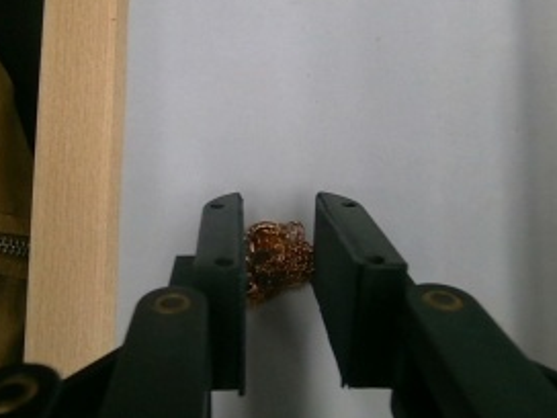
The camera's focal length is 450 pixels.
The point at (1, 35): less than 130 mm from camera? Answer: no
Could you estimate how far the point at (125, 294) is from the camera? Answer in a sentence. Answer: The z-distance from the camera to the point at (125, 294) is 110 mm.
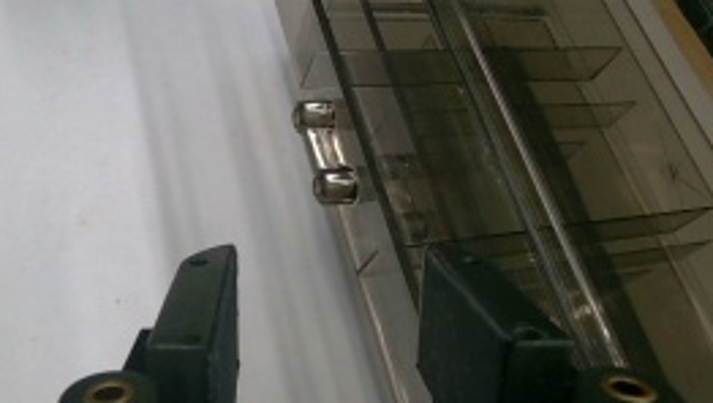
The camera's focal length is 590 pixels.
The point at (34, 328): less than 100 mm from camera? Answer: no
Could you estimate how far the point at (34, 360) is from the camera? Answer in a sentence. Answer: The z-distance from the camera to the point at (34, 360) is 200 mm.
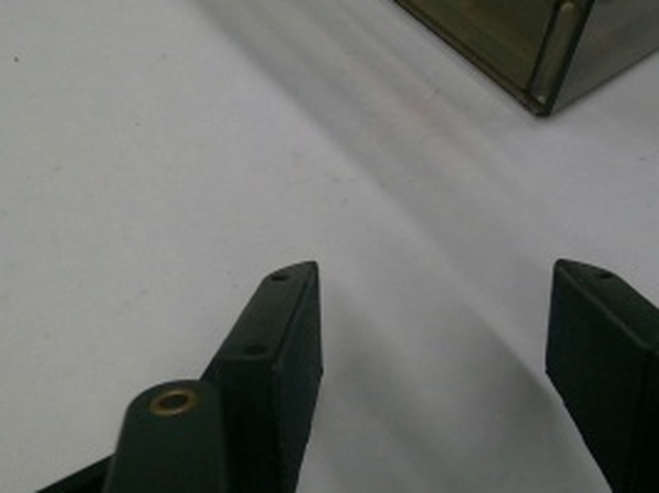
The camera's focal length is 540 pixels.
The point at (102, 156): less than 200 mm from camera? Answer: yes
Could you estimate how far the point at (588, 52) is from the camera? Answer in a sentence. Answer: The z-distance from the camera to the point at (588, 52) is 131 mm.
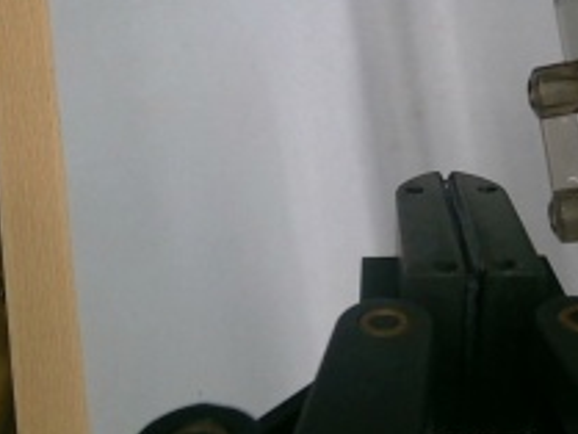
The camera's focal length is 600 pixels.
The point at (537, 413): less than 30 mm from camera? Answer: no
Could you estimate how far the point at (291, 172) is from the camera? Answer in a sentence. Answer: The z-distance from the camera to the point at (291, 172) is 199 mm.
